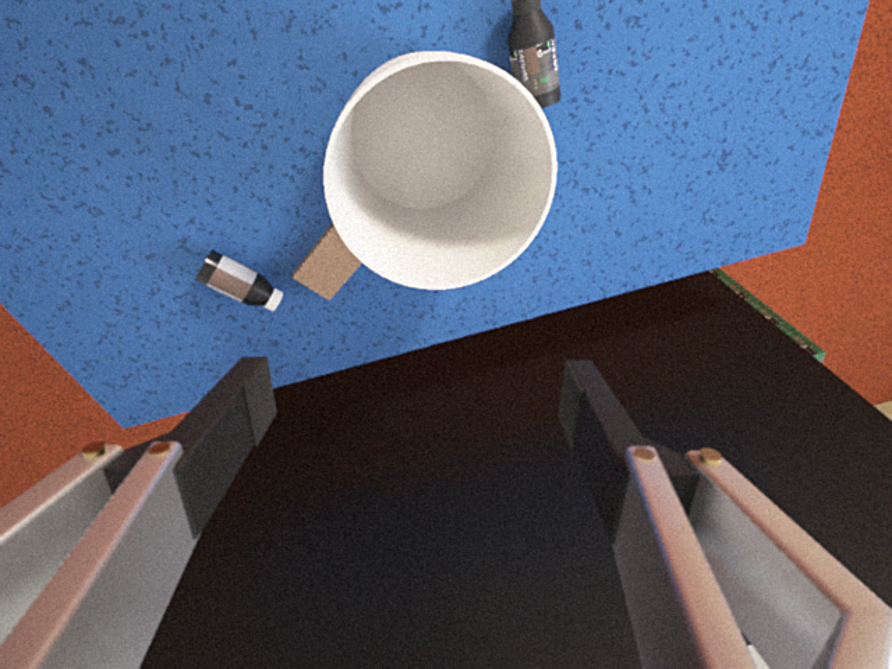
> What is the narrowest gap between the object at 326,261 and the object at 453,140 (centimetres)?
Approx. 5.1 cm.
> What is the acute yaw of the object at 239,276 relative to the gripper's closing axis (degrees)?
Approx. 38 degrees.
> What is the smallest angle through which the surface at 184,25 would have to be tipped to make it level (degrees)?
Approx. 0 degrees.
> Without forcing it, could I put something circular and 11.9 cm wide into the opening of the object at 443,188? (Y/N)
Y.
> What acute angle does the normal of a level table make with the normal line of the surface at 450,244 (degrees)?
Approx. 85 degrees.
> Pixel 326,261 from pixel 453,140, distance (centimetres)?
Approx. 22.9 cm.
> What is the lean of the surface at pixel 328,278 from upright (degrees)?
Approx. 90 degrees.
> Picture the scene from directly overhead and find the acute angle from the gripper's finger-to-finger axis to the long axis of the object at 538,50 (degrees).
Approx. 74 degrees.
